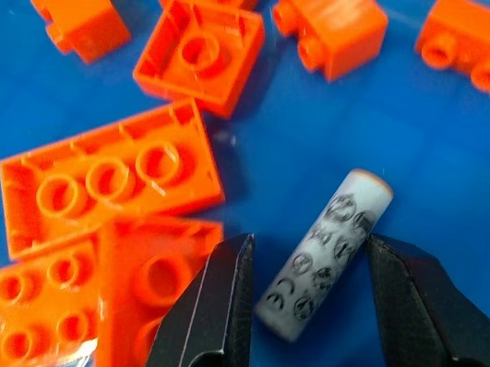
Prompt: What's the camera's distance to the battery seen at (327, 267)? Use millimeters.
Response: 97 mm

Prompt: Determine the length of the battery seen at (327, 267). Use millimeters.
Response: 52 mm

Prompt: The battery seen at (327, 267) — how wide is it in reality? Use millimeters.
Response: 14 mm

